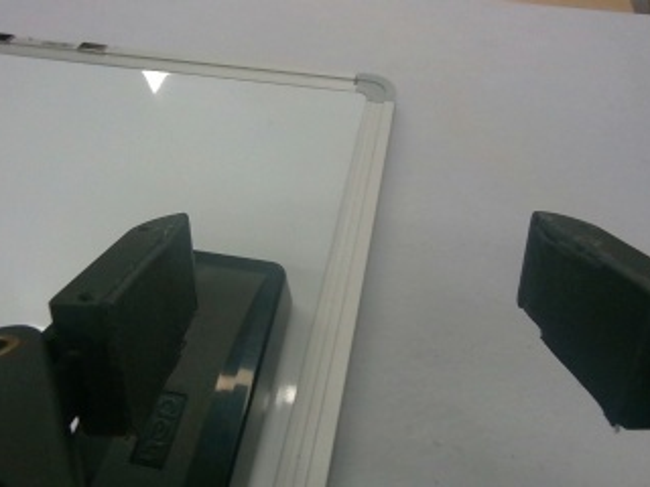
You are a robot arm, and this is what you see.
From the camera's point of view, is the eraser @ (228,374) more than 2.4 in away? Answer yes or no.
Yes.
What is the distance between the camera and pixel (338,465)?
Around 158 mm.
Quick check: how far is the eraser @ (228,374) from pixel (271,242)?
Around 81 mm.
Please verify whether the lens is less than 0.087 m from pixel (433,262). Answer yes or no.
No.
